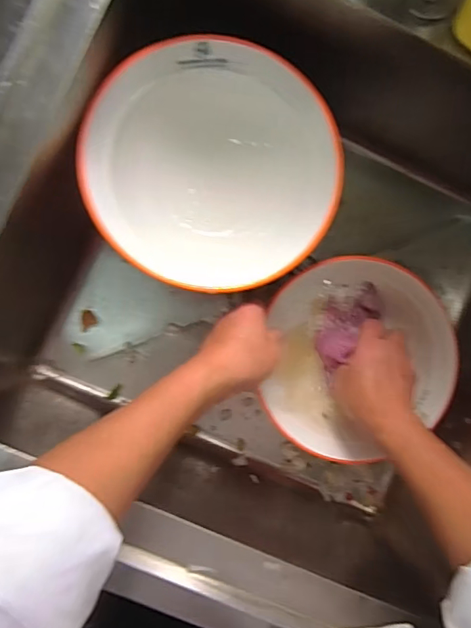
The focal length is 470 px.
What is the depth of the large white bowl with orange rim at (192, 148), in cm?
43.4
